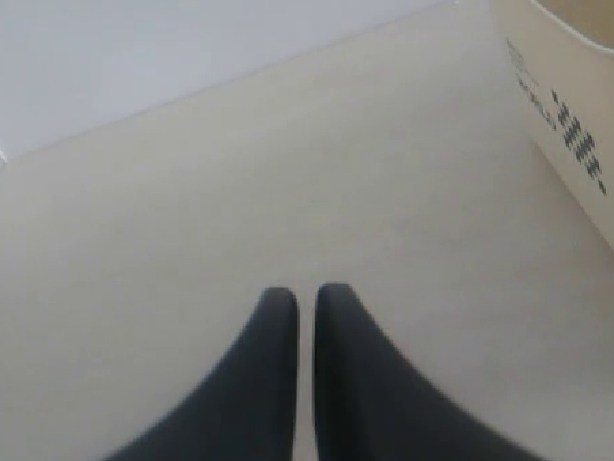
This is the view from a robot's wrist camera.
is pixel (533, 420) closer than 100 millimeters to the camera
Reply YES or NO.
NO
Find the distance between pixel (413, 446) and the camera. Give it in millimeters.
68
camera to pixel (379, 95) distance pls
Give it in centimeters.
58.4
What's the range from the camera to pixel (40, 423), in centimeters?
43.1
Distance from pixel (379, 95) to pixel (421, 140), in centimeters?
9.7
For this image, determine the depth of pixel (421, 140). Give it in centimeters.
50.5
